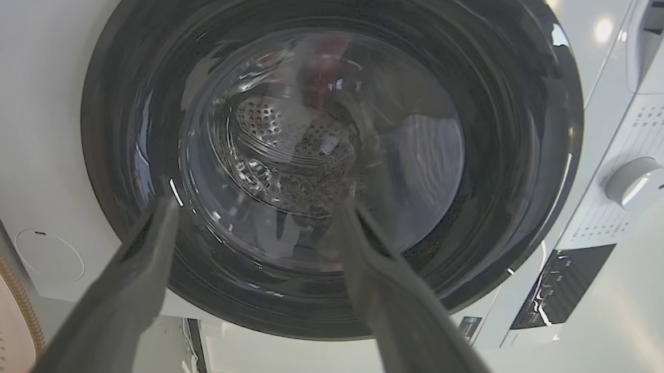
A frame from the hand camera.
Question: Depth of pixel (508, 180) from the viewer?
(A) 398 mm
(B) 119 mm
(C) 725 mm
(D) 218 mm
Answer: A

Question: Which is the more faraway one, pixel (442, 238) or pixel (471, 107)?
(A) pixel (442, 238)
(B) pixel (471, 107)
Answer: A

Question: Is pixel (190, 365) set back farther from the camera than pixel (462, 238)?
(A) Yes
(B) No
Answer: A

